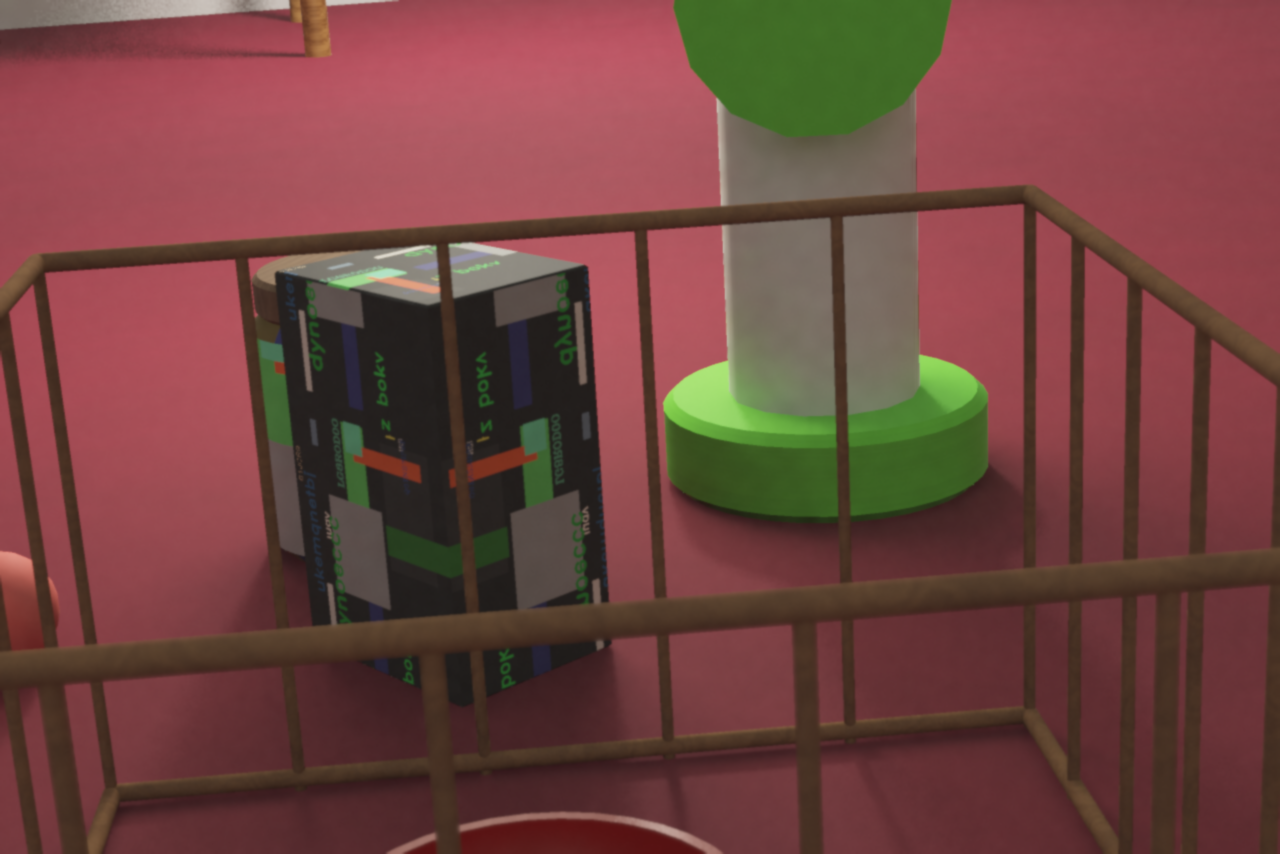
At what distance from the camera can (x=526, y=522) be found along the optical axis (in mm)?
651

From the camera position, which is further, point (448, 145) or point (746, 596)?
point (448, 145)

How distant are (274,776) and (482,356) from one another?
0.448ft

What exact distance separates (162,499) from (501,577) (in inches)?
10.19

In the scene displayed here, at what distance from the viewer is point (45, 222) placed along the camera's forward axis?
1.44 meters

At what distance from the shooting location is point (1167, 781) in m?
0.31

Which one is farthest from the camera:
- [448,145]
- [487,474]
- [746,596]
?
[448,145]

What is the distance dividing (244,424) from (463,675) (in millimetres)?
342

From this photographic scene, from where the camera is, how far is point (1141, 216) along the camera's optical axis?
1273mm

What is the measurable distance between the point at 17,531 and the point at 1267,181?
2.819ft

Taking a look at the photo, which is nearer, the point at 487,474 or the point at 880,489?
the point at 487,474

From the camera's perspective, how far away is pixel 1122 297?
1.09m

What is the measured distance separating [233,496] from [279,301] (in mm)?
207

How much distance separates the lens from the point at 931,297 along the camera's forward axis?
3.640 ft

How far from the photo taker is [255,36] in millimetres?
2492

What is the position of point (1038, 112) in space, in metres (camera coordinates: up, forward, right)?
(0.249, 1.661, 0.315)

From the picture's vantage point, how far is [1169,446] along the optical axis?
0.85 metres

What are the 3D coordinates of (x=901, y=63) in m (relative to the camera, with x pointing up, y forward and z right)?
(0.128, 0.742, 0.092)

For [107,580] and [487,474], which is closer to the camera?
[487,474]

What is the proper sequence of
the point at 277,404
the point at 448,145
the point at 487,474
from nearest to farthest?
1. the point at 487,474
2. the point at 277,404
3. the point at 448,145

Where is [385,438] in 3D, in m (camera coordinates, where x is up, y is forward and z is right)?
(-0.004, 0.641, -0.078)

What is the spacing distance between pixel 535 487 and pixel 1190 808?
24.9 centimetres

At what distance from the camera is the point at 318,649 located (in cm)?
29.1
